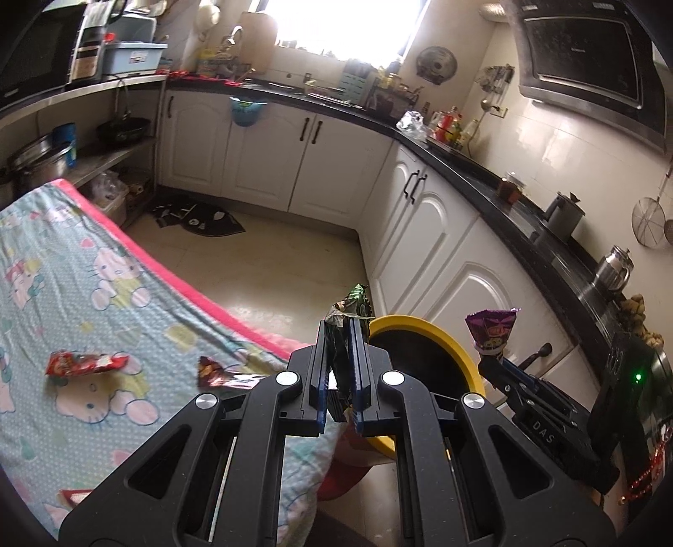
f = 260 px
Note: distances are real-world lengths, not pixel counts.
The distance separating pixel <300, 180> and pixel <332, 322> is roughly 133.2 centimeters.
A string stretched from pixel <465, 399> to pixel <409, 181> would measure 98.0 centimeters.
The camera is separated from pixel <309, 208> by 145.2 centimeters.
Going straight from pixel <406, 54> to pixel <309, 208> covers 132.4 centimeters.
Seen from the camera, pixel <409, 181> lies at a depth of 93.9 centimeters.
